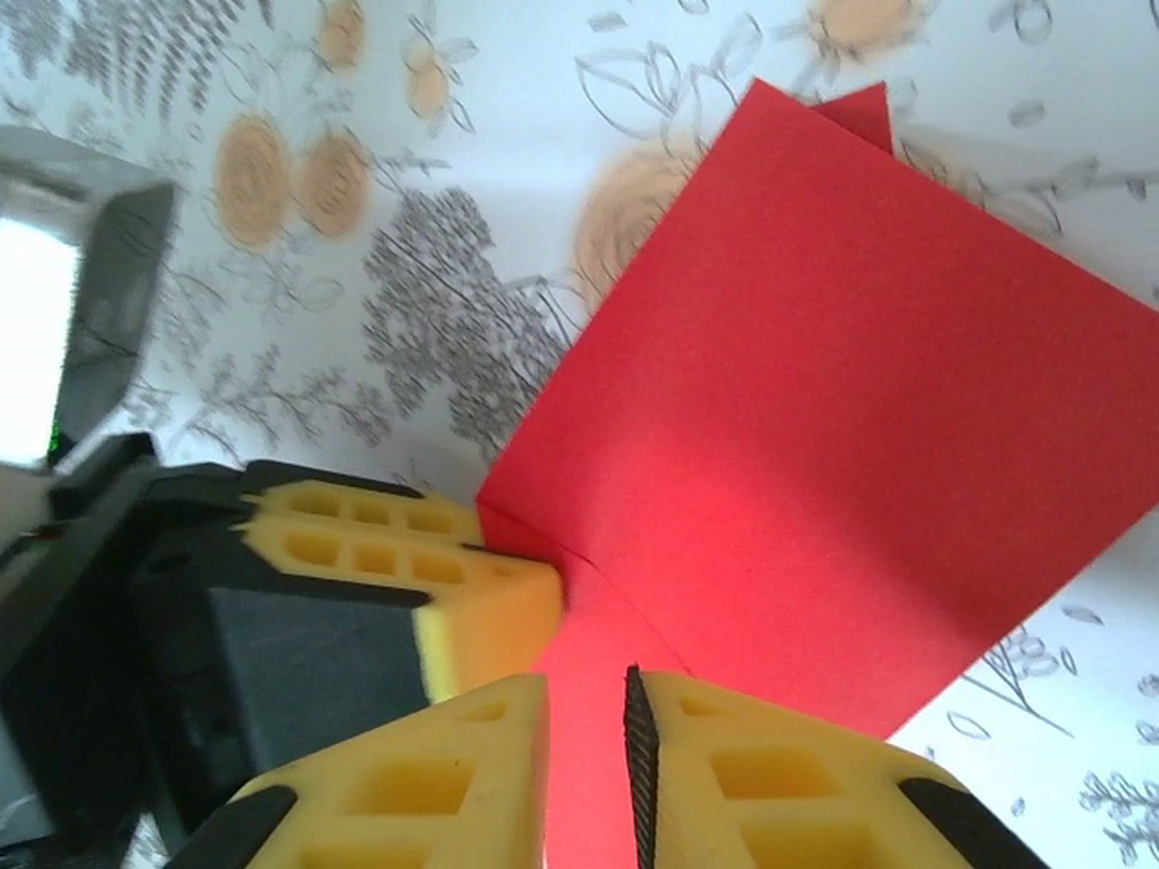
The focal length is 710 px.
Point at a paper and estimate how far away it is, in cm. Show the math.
Pixel: (815, 419)
Edges: (565, 356), (960, 674)
Apparent size = √((960 - 565)² + (674 - 356)²) = 507 px
Real size ≈ 9.6 cm
Depth = focal length × real size / apparent size = 710 × 9.6 / 507 = 13.4 cm
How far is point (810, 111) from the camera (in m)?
0.12
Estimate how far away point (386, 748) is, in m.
0.07
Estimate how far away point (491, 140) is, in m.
0.17
